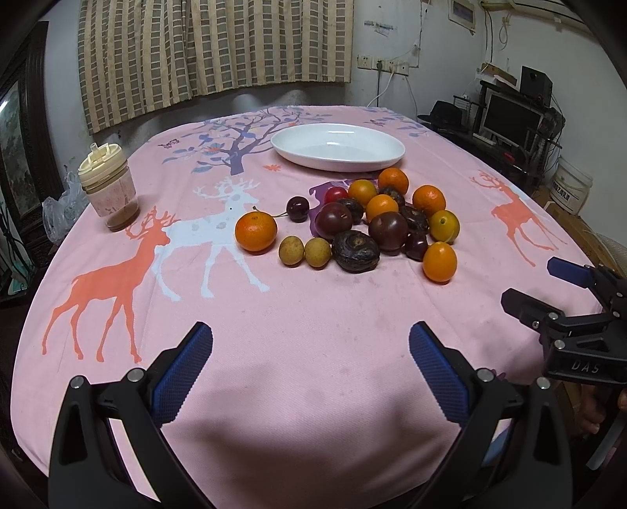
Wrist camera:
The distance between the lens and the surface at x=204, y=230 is 27.2 centimetres.
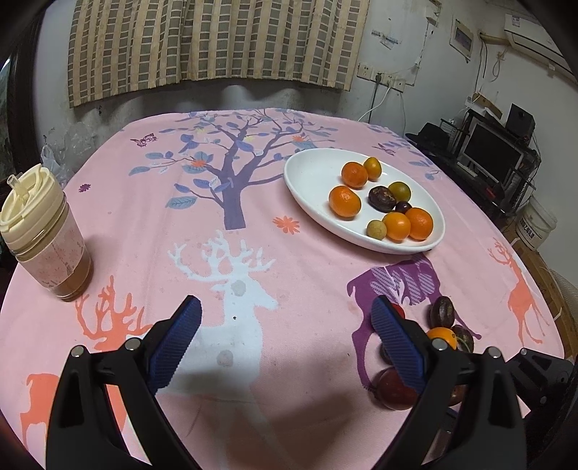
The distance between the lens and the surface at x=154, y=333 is 7.4 centimetres.
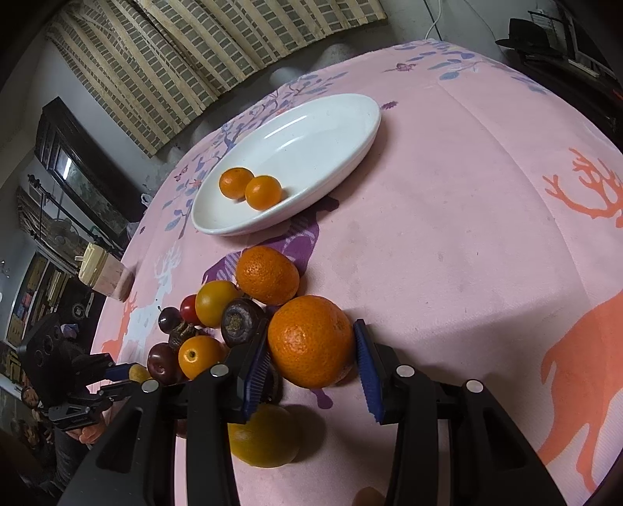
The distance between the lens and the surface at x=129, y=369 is 18.7 centimetres.
